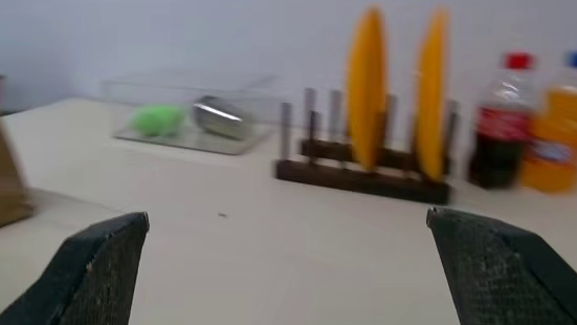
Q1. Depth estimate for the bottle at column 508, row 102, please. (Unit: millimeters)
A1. 458 mm

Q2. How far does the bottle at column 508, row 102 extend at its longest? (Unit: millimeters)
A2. 153 mm

